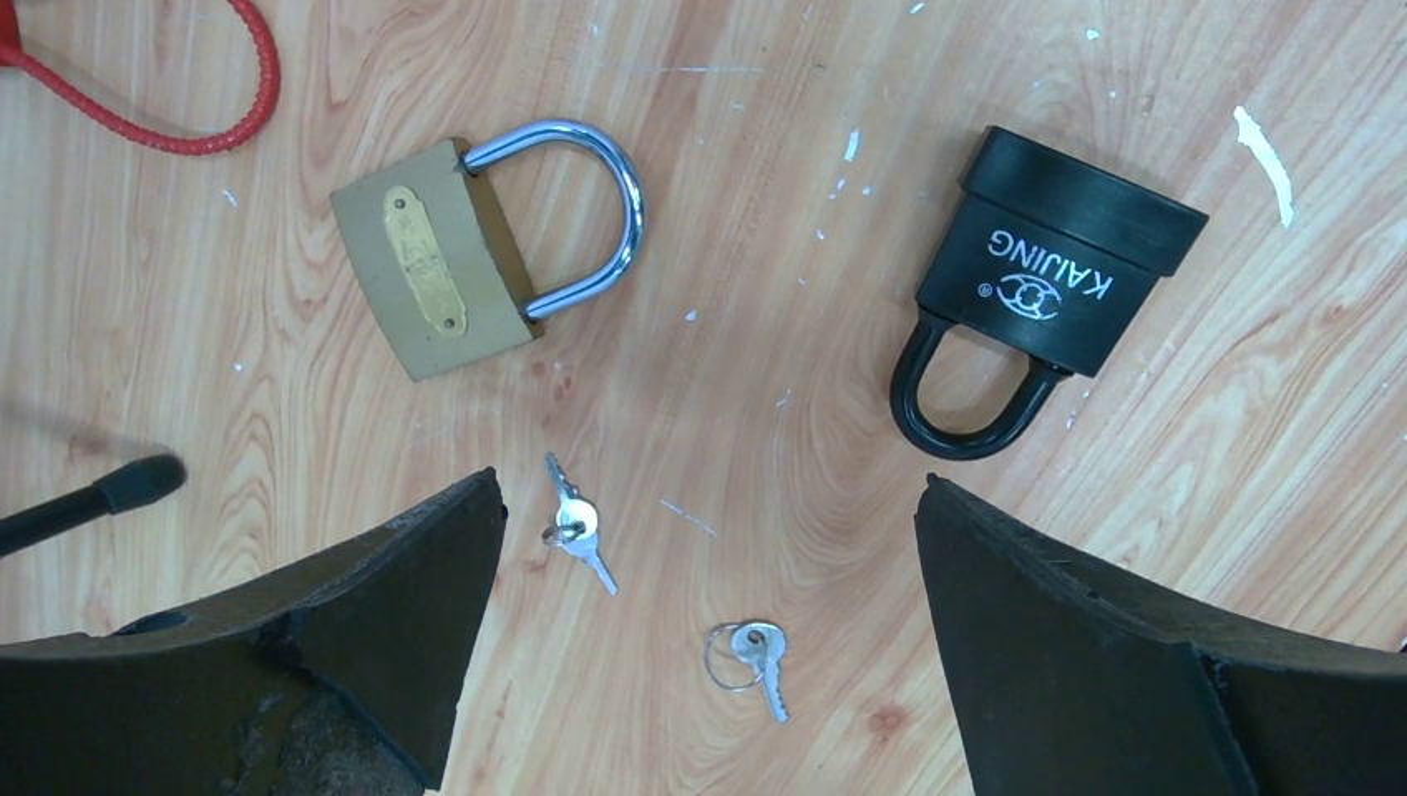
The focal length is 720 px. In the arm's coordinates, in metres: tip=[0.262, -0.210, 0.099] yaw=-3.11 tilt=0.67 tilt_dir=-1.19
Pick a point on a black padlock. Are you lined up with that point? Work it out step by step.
Black padlock: pixel (1046, 274)
Spot straight below the gripper: (781, 388)
Gap right in the picture ~ 0.070 m
Gap up in the picture ~ 0.042 m
Picture right, in the arm's axes = (cos(yaw), sin(yaw)) = (cos(-3.11), sin(-3.11)) = (-1.000, -0.032)
Picture up, in the arm's axes = (-sin(yaw), cos(yaw)) = (0.032, -1.000)
Move = gap right * picture right + gap up * picture up = 0.070 * (-1.000, -0.032) + 0.042 * (0.032, -1.000) = (-0.069, -0.044) m
Target = tip + move = (0.262, -0.210) + (-0.069, -0.044) = (0.193, -0.254) m
Length of the move = sqrt((-0.069)**2 + (-0.044)**2) = 0.082 m
Lined up (within 0.02 m)? 0.082 >= 0.02, so no
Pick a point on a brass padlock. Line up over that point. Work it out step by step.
Brass padlock: pixel (440, 274)
Spot straight below the gripper: (781, 388)
Gap right in the picture ~ -0.106 m
Gap up in the picture ~ 0.033 m
Picture right, in the arm's axes = (cos(yaw), sin(yaw)) = (cos(-3.11), sin(-3.11)) = (-1.000, -0.032)
Picture up, in the arm's axes = (-sin(yaw), cos(yaw)) = (0.032, -1.000)
Move = gap right * picture right + gap up * picture up = -0.106 * (-1.000, -0.032) + 0.033 * (0.032, -1.000) = (0.107, -0.030) m
Target = tip + move = (0.262, -0.210) + (0.107, -0.030) = (0.369, -0.240) m
Length of the move = sqrt(0.107**2 + (-0.030)**2) = 0.111 m
Lined up already (within 0.02 m)? 0.111 >= 0.02, so no
